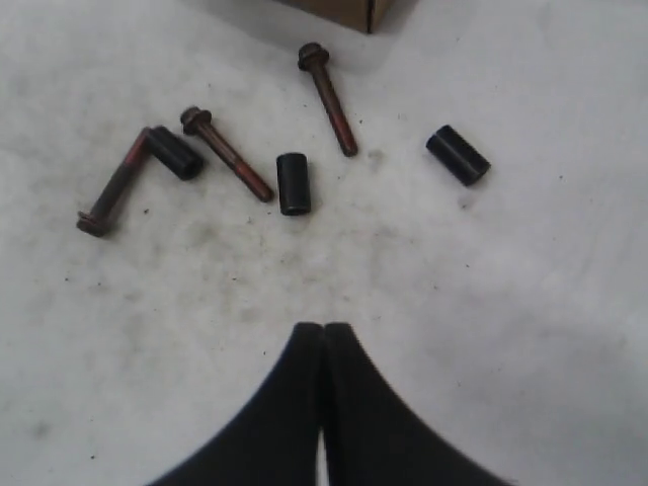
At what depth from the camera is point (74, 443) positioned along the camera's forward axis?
0.903ft

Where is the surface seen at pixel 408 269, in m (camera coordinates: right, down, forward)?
(0.046, 0.027, 0.274)

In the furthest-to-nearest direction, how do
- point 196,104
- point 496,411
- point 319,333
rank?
point 196,104
point 496,411
point 319,333

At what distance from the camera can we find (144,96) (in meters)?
0.325

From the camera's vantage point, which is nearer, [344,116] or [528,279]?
[528,279]

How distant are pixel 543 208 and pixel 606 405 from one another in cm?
10.3

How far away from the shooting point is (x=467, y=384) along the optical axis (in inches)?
10.06

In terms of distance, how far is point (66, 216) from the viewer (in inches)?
12.21

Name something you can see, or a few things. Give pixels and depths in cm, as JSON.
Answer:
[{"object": "short sleeve", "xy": [174, 152], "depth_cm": 29.4}]

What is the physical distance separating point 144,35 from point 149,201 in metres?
0.119

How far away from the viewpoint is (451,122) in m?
0.292

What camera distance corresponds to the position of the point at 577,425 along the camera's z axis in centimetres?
24.4

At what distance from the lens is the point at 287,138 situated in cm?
30.4

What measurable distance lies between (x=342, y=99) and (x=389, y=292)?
0.396 ft

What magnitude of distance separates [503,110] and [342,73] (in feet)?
0.325

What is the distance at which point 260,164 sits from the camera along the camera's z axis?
0.302m

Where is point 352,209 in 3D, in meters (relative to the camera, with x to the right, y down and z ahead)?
(0.016, -0.007, 0.287)
